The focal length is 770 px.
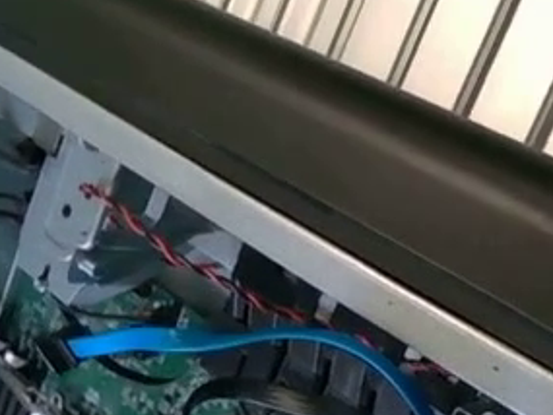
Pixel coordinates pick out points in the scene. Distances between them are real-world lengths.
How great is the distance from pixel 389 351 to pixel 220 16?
0.108 meters

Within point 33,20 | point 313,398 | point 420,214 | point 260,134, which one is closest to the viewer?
point 420,214

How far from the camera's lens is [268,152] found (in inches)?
7.50

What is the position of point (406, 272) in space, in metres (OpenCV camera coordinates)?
(0.028, 0.014, 0.164)

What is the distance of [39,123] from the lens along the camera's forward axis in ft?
1.186

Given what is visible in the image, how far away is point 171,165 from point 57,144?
0.513ft

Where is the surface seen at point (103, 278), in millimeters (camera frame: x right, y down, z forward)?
(-53, 23, 250)

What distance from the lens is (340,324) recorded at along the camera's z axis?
0.249m

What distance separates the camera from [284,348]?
27.2 centimetres

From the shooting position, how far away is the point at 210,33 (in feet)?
0.694

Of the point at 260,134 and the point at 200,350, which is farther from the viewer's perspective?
the point at 200,350

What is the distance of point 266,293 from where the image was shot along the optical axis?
272 millimetres

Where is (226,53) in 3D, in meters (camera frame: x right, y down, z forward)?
(-0.012, -0.039, 0.206)

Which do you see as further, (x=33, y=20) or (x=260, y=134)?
(x=33, y=20)

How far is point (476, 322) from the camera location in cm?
15.3

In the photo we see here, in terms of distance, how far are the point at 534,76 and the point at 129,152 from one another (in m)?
0.189

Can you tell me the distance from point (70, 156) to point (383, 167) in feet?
0.675

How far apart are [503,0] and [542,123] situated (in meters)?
0.060

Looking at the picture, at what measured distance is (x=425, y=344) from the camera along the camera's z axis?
0.523 feet

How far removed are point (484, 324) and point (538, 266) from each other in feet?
0.055

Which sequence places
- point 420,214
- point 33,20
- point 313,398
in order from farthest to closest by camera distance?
point 33,20, point 313,398, point 420,214

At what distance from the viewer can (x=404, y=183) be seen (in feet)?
0.548
